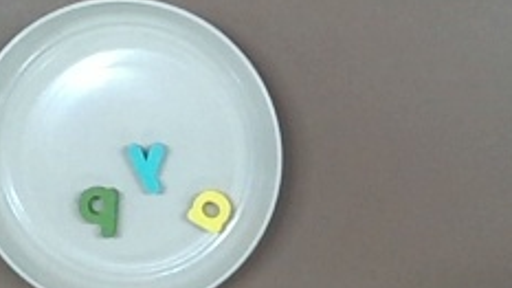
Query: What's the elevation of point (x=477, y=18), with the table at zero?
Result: Approximately 0.0 cm.
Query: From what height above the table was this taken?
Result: Approximately 55.2 cm.
